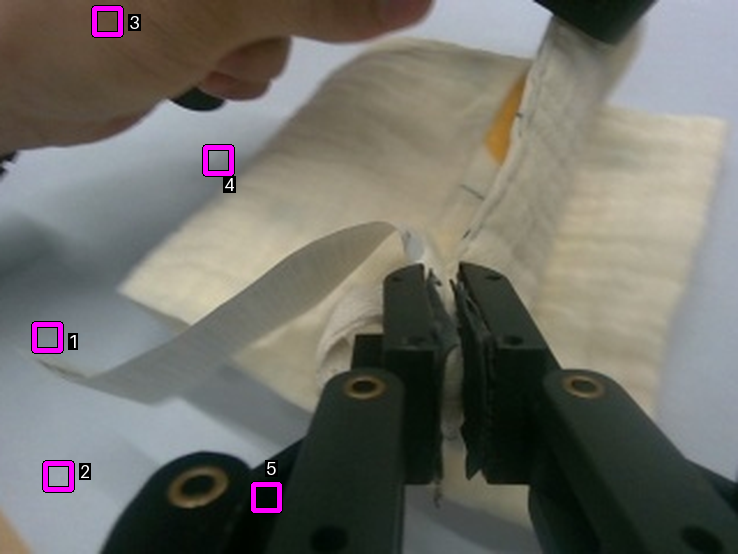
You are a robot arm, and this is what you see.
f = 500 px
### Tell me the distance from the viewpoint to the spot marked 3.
12.4 centimetres.

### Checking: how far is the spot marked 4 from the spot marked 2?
14.2 centimetres.

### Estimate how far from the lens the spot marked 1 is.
19.2 centimetres.

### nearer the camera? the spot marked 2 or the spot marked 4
The spot marked 2.

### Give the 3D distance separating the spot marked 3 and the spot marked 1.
12.2 centimetres.

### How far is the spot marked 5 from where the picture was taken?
6.2 centimetres.

